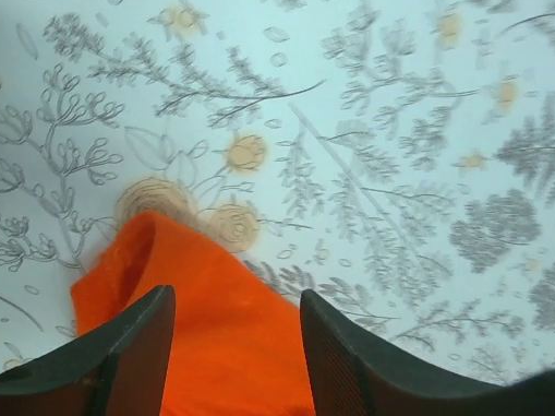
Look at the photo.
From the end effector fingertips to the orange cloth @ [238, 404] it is 12 cm.
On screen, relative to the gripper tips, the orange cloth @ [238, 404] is lower.
